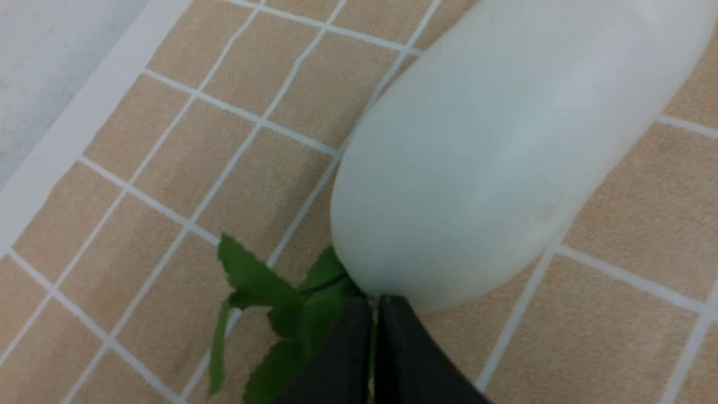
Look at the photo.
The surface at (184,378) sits 17.0 cm from the camera.
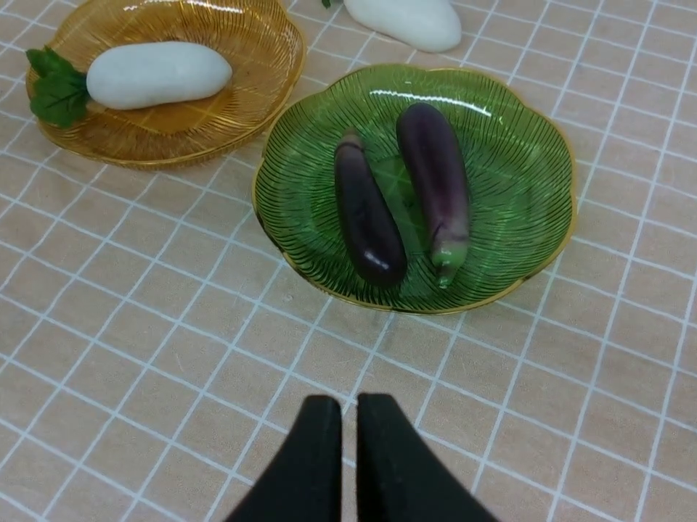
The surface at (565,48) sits 64.7 cm from the camera.
